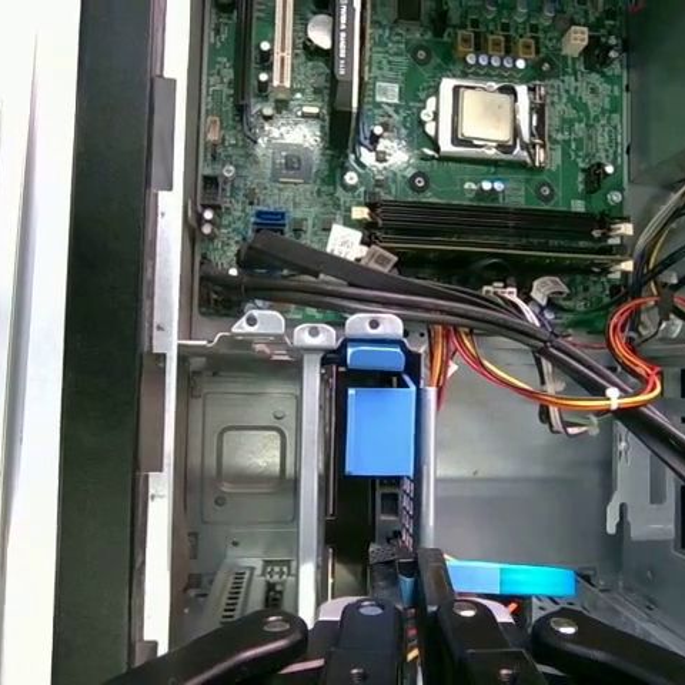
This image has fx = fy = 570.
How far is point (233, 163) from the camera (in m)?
0.304
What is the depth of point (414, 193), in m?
0.318
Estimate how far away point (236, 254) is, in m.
0.295
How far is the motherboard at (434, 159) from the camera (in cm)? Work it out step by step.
Physical span ~ 24.5 cm
Edge pixels: (200, 159), (622, 159)
Span in the image = 622 - 200 = 422 px
Depth = focal length * physical span / span in the image = 570 * 24.5 / 422 = 33.1 cm
